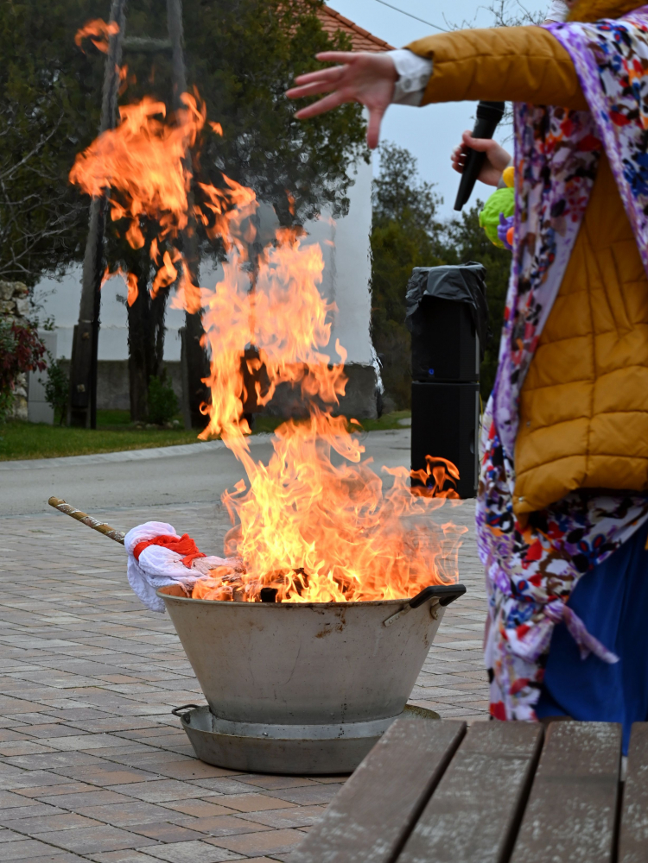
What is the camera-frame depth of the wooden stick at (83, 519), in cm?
455.1
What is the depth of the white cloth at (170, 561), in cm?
434.0
